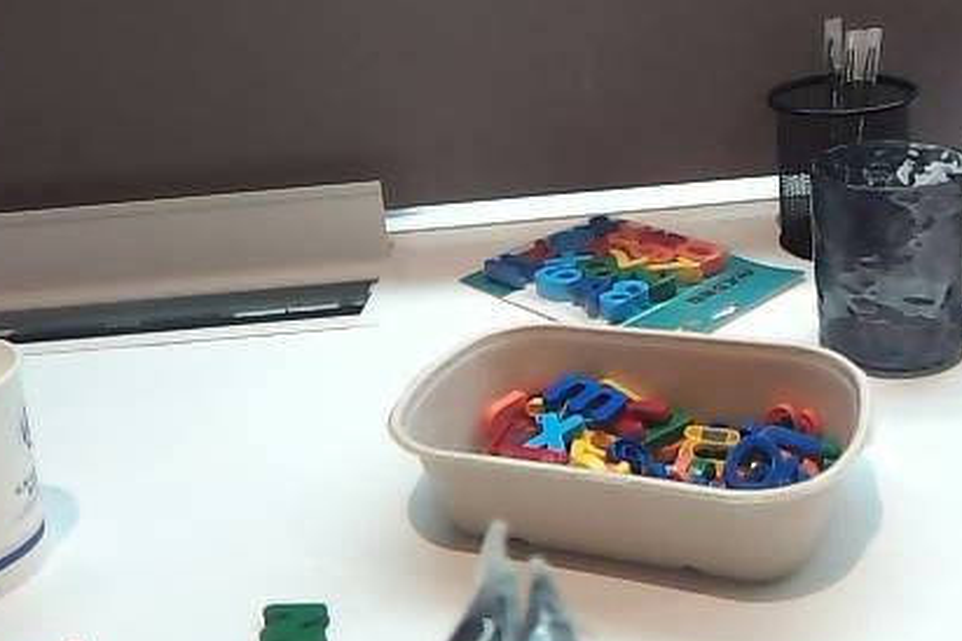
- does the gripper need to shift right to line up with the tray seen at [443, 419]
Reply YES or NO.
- NO
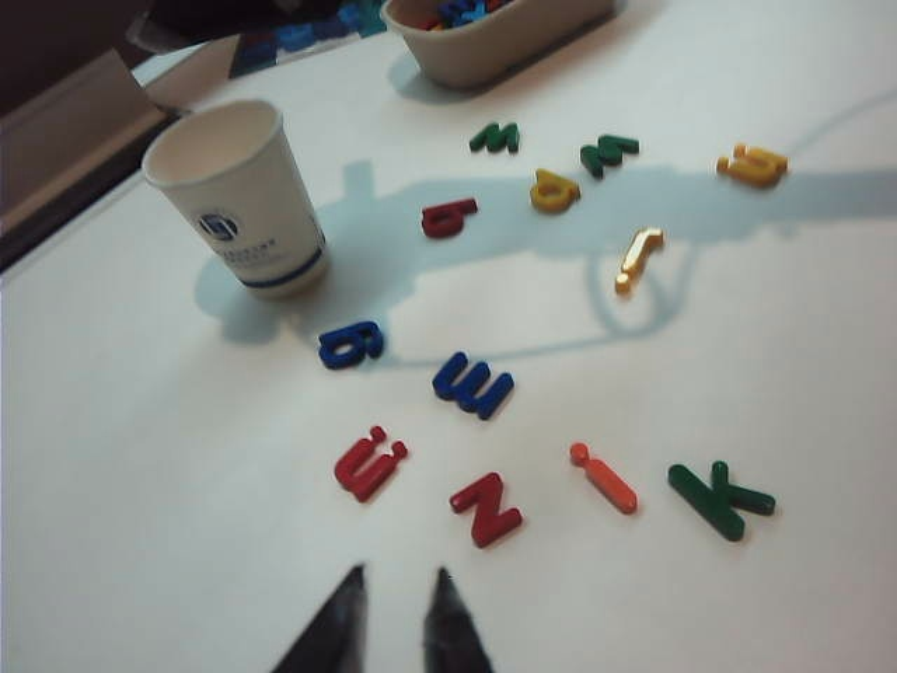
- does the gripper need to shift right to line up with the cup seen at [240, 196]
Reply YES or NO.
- NO
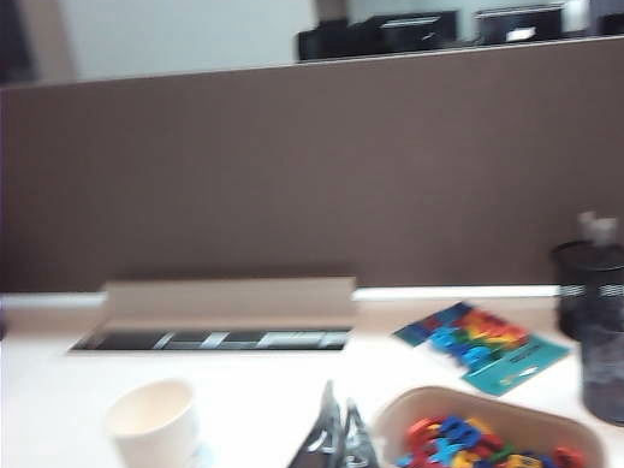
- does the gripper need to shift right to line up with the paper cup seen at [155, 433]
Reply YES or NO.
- NO
